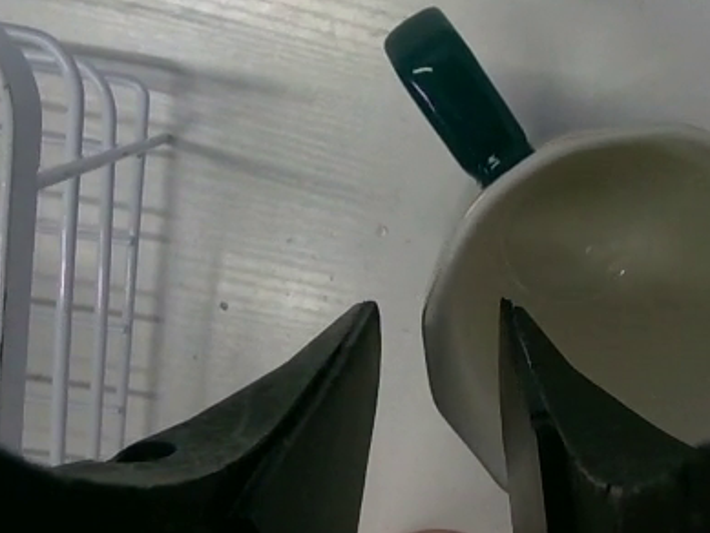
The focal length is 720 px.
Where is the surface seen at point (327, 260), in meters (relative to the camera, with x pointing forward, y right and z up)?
(0.258, -0.009, 0.002)

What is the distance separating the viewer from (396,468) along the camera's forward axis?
10.78 inches

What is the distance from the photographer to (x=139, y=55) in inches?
9.81

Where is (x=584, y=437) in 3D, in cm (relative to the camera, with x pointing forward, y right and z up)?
(7.7, 2.5, -1.9)

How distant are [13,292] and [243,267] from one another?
0.377 feet

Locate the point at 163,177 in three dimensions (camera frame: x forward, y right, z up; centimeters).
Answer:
(25.9, -6.5, 3.1)

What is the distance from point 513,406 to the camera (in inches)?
4.41

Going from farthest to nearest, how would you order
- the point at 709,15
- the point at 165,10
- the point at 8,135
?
the point at 165,10, the point at 709,15, the point at 8,135

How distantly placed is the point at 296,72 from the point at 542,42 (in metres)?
0.08

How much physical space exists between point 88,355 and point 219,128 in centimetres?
9.8

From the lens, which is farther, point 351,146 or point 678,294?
point 351,146

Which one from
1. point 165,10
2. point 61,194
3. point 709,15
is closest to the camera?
point 709,15

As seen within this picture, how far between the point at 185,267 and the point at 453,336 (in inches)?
5.65

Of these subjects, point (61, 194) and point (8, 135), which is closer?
point (8, 135)

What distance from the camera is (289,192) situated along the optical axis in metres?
0.25

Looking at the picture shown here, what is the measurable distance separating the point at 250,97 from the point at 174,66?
27 millimetres

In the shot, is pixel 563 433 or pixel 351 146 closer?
pixel 563 433

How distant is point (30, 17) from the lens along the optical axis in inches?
9.91

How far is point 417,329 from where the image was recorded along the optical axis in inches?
10.20

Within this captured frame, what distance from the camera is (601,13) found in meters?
0.22

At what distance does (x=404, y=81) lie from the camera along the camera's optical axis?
14.5 centimetres

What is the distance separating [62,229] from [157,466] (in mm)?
216

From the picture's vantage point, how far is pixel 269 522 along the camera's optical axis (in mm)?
76
